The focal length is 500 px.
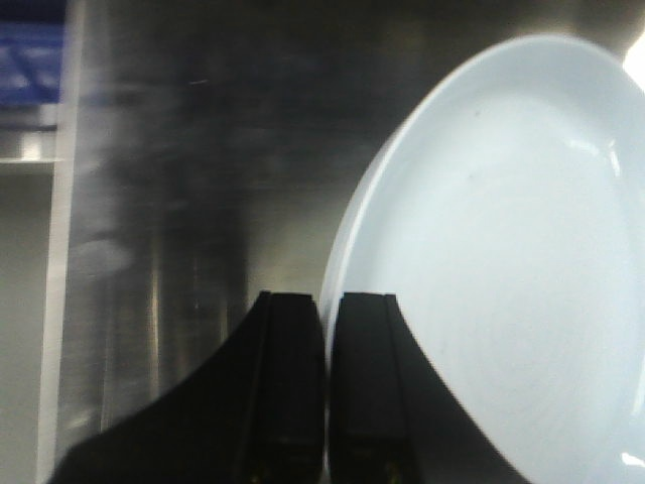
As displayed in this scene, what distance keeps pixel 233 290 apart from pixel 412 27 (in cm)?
16.9

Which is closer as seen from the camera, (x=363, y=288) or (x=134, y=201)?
(x=363, y=288)

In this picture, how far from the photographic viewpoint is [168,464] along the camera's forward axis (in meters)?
0.058

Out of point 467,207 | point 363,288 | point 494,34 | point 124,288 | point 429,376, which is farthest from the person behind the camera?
point 494,34

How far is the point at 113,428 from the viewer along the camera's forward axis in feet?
0.222

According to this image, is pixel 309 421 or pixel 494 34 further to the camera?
pixel 494 34

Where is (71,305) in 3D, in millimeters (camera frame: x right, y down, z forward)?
(-100, 36, 213)

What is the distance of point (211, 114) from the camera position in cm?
24.0

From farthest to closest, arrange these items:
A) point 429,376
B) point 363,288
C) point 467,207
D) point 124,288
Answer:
point 124,288 → point 467,207 → point 363,288 → point 429,376

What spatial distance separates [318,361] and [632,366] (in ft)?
0.503

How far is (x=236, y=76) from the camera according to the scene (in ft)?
0.807

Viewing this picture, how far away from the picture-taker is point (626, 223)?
18.7cm

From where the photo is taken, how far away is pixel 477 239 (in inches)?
6.41

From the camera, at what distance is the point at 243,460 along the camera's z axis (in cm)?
6.1

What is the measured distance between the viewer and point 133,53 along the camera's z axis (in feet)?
0.780

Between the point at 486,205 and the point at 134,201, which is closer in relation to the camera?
the point at 486,205

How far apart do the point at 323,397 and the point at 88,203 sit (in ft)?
0.569

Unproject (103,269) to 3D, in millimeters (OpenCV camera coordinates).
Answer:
(-88, 22, 218)

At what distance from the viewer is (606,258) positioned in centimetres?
18.4

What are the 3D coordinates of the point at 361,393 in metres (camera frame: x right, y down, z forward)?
(0.009, 0.028, 0.080)

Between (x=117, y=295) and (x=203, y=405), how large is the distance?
0.159 meters

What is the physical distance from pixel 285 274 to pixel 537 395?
0.114 metres

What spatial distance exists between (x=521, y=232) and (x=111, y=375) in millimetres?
171
